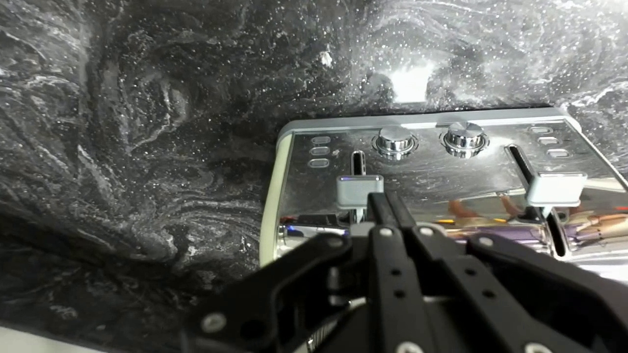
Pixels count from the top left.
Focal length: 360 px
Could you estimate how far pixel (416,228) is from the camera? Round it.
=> It's 13 centimetres away.
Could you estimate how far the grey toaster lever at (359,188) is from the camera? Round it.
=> It's 22 centimetres away.
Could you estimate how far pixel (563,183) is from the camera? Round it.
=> It's 23 centimetres away.
